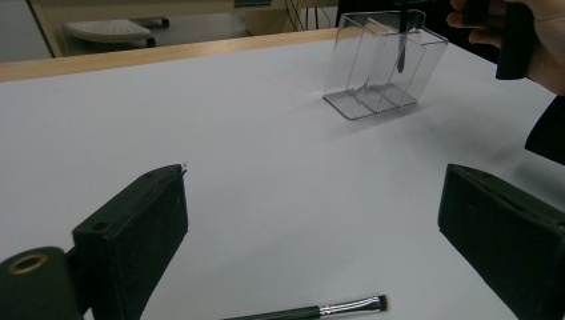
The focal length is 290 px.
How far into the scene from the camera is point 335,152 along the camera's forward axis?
292 mm

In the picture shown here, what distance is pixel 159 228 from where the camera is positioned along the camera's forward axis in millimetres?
76

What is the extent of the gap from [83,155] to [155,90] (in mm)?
120

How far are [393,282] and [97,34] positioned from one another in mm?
1849

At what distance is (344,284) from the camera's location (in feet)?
0.633

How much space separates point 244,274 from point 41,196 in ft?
0.533

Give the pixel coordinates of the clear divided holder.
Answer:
[383, 63]

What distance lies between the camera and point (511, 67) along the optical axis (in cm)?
28.0

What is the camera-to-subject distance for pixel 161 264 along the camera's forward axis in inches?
3.08

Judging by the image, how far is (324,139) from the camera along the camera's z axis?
1.004ft

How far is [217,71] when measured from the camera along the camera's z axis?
0.387m

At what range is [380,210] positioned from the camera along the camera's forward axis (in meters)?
0.245

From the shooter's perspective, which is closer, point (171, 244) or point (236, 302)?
point (171, 244)

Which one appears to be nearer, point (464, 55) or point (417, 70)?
point (417, 70)

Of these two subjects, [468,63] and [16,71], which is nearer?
[16,71]

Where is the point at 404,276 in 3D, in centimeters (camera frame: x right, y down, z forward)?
(8.6, 8.3, 20.2)

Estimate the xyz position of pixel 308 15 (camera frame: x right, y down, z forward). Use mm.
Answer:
(169, -901, 1798)

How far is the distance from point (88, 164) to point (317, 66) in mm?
326
